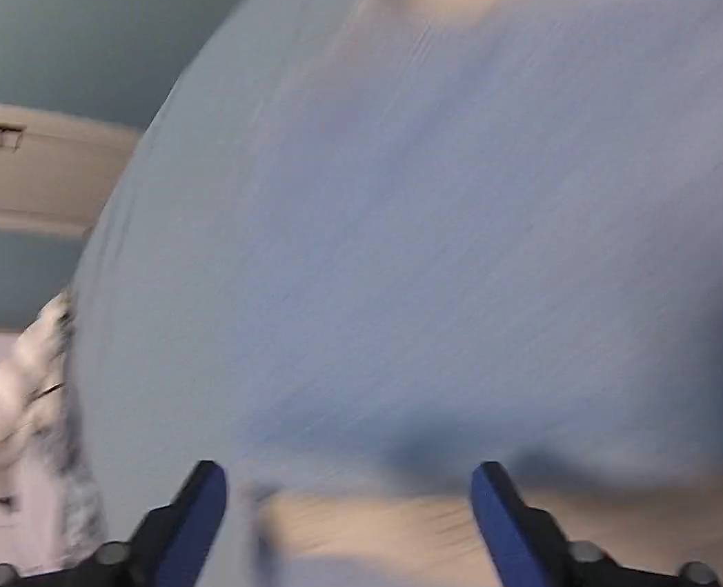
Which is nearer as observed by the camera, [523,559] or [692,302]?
[523,559]

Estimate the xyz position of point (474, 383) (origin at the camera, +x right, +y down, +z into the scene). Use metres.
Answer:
(0.051, 0.040, 0.183)

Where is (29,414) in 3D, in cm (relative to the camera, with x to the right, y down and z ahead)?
(-80.5, 26.0, 76.3)

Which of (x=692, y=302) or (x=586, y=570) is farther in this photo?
(x=692, y=302)

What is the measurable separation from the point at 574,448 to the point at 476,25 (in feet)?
0.759

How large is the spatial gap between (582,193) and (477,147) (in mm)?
60

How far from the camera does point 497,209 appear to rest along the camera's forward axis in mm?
190

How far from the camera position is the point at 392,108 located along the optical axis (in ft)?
0.793

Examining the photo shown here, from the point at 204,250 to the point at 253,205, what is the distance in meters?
0.089

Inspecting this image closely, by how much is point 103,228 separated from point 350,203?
2.202ft

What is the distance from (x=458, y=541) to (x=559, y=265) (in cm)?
12.7

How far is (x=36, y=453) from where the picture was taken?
2.367 ft

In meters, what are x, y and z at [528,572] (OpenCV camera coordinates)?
(0.033, 0.052, 0.064)

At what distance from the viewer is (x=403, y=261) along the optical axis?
220mm

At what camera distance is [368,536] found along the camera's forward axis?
0.190m

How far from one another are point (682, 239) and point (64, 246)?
2.721 metres

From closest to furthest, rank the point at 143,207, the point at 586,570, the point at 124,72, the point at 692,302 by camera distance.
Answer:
the point at 586,570 < the point at 692,302 < the point at 143,207 < the point at 124,72

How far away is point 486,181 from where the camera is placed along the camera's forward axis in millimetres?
196

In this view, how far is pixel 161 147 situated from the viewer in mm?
543

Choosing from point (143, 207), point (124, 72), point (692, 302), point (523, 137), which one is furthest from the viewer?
point (124, 72)

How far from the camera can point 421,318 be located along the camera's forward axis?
20.8 cm

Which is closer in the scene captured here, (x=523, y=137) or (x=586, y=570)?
(x=586, y=570)

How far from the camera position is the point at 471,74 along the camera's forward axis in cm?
20.9
